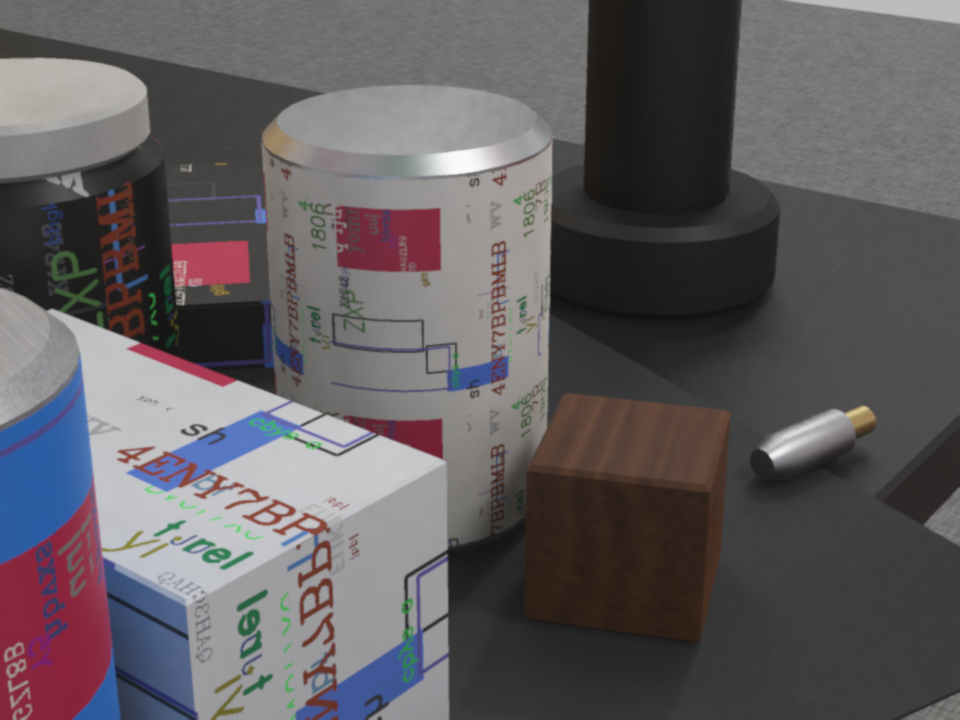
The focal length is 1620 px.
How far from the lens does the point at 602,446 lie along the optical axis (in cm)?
39.1

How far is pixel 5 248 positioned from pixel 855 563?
235 millimetres

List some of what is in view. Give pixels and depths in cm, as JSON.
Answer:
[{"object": "block", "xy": [626, 516], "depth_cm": 38.0}, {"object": "can", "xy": [418, 280], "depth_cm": 39.1}]

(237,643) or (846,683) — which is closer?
(237,643)

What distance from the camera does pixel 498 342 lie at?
1.333ft

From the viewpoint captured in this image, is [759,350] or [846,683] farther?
[759,350]

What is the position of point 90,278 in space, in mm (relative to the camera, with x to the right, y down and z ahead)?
(-103, -22, 428)

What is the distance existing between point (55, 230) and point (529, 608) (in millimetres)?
155

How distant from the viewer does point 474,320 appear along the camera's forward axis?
40.0cm

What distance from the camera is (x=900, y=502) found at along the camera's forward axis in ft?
1.559

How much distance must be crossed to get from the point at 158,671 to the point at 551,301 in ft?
1.059

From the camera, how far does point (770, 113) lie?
12.652 ft

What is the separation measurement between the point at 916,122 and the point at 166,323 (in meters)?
3.548

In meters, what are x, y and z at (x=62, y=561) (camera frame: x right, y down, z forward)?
(-0.065, 0.031, 0.251)

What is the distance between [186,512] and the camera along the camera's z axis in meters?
0.310

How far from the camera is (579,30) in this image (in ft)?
15.343

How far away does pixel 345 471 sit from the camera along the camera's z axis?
1.068 feet

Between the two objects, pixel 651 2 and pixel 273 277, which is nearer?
pixel 273 277
